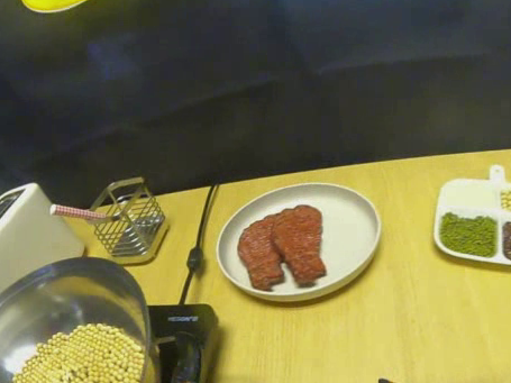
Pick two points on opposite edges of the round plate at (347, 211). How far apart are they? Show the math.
True size ~ 21.1 cm
Opposite edges: (217, 263), (379, 222)
Size in pixels = sqrt((379 - 217)**2 + (263 - 222)**2) = 167 px
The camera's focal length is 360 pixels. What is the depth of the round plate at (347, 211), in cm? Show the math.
Depth = focal length * true size / size in pixels = 360 * 21.1 / 167 = 45.5 cm
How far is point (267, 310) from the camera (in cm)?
39.9
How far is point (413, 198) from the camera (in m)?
0.491
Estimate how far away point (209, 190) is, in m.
0.629
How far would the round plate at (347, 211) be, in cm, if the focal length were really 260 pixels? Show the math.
Depth = focal length * true size / size in pixels = 260 * 21.1 / 167 = 32.9 cm
